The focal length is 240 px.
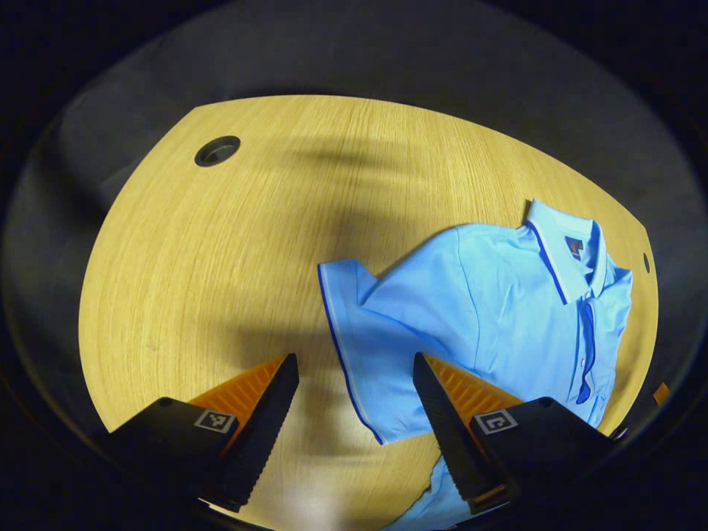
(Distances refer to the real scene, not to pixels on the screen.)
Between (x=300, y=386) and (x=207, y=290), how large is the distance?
0.111 metres

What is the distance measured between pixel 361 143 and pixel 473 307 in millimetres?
207

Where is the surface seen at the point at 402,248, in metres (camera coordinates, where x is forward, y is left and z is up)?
(0.183, -0.038, 0.015)

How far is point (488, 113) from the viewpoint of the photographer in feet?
0.713

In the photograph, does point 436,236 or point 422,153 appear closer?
point 436,236

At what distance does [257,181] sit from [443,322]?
0.690ft

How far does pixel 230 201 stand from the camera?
186mm

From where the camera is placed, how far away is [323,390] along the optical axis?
147 millimetres

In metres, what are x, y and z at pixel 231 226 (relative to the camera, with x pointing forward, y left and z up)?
(0.179, 0.104, 0.038)

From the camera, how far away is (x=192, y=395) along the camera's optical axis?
0.441ft

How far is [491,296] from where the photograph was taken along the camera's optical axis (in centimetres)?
17.3

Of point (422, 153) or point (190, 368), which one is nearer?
point (190, 368)

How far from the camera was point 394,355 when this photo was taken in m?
0.151

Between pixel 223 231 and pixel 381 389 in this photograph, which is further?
pixel 223 231

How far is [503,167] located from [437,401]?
290mm

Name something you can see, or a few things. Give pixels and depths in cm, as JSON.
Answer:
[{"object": "wooden table", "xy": [195, 280], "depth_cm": 16.4}]

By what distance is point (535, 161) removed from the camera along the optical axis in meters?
0.242

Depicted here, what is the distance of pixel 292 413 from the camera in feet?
0.457
